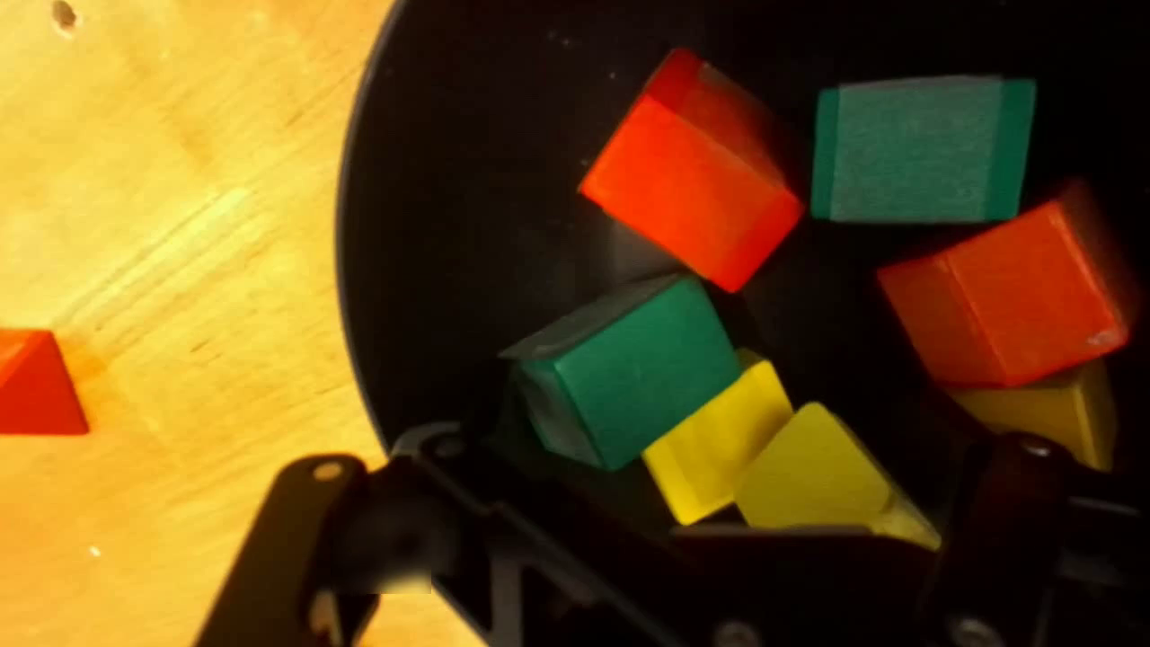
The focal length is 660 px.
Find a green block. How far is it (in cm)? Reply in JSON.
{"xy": [629, 362], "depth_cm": 13.6}
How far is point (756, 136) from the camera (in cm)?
14.0
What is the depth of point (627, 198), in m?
0.14
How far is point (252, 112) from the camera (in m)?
0.20
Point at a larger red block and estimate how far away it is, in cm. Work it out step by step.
Pixel: (1016, 304)
Edges: (984, 231), (1050, 374)
Size in pixels = sqrt((1050 - 984)^2 + (374 - 231)^2) = 157 px
Actual size: about 2.9 cm
Depth = focal length * actual size / size in pixels = 660 * 2.9 / 157 = 12.2 cm
